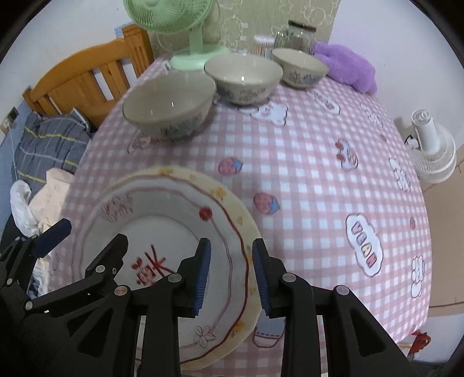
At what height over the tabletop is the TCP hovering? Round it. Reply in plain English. The drop is 6 cm.
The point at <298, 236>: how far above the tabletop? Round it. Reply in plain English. Its height is 0 cm.
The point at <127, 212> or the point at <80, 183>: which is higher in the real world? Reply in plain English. The point at <127, 212> is higher.
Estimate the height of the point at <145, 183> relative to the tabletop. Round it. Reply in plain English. It's 5 cm up.
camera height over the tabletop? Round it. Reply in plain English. The camera is at 19 cm.
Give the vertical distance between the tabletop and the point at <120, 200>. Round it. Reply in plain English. It's 5 cm up.
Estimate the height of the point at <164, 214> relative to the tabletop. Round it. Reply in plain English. Its height is 3 cm.
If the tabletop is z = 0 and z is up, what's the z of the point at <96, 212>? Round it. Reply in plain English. It's 5 cm up.
